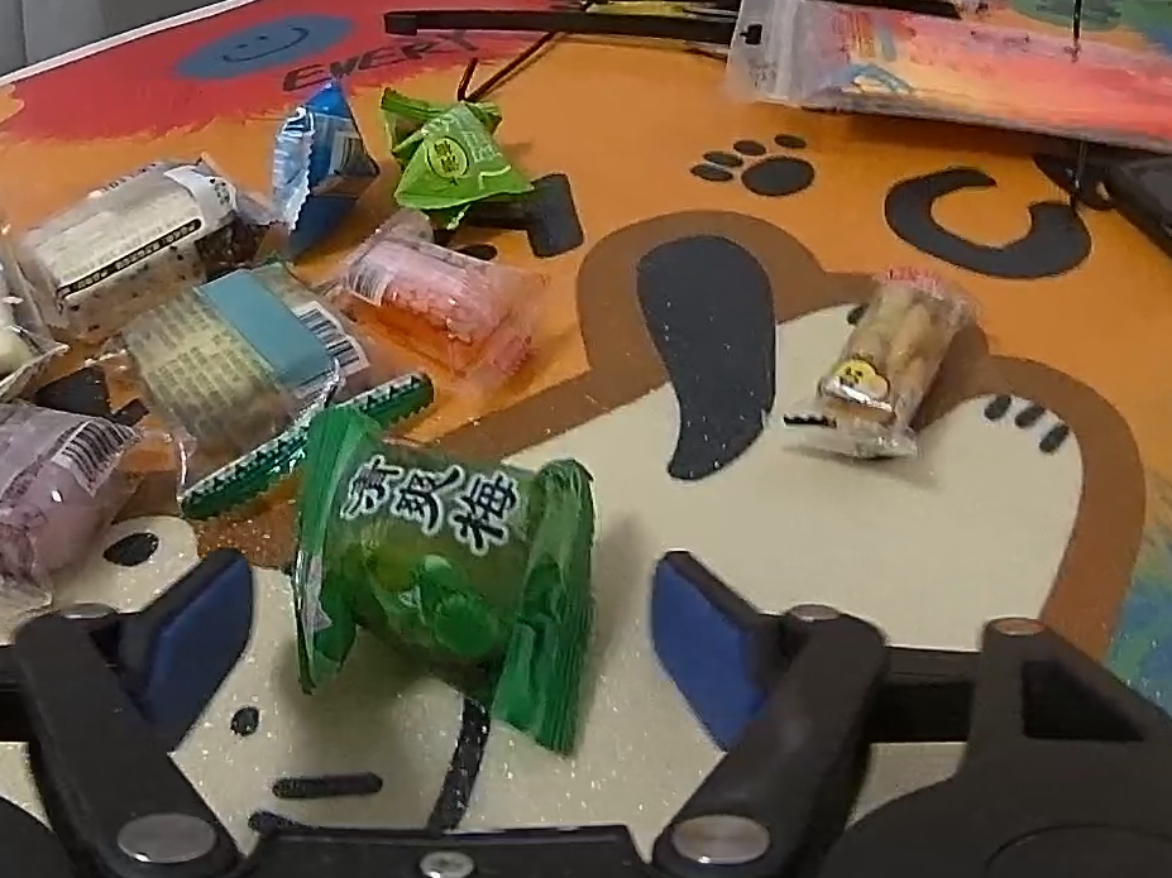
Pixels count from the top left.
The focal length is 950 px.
Q: 2 centimeters of clearance, enough for the small blue packet?
A: No
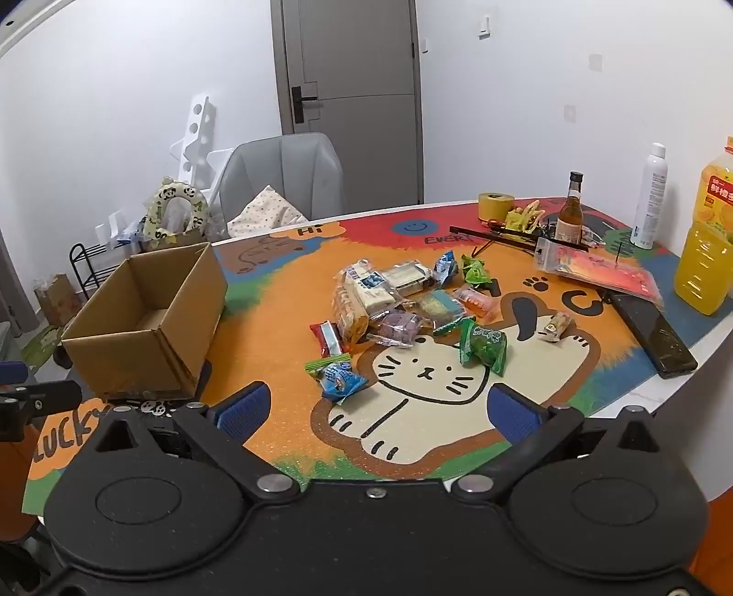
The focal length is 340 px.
Q: 8.2 centimeters of clearance, enough for the blue packet at (x=339, y=381)?
A: Yes
